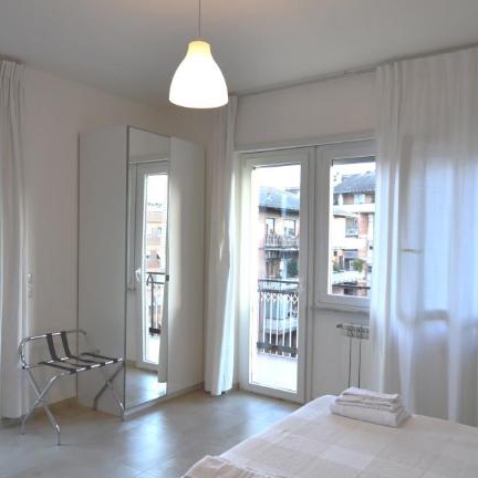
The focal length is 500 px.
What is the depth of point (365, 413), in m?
2.43
